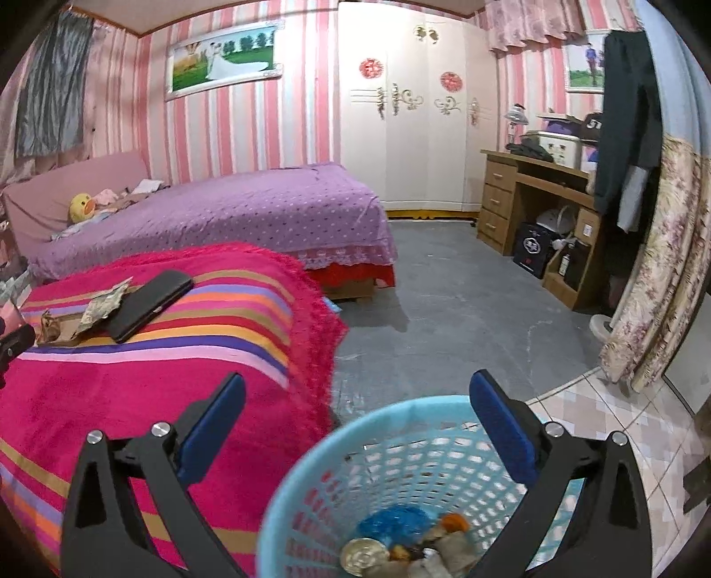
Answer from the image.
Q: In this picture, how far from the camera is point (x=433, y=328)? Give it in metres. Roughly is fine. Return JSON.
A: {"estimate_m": 1.09}
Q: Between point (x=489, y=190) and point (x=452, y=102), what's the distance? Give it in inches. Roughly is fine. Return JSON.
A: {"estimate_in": 39}
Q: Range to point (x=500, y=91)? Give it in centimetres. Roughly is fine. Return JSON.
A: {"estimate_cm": 192}
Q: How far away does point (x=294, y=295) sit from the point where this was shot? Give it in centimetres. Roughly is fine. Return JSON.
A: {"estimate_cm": 43}
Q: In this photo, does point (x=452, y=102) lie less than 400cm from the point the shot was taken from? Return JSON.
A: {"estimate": true}
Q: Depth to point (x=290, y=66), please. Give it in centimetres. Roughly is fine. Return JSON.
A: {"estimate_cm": 204}
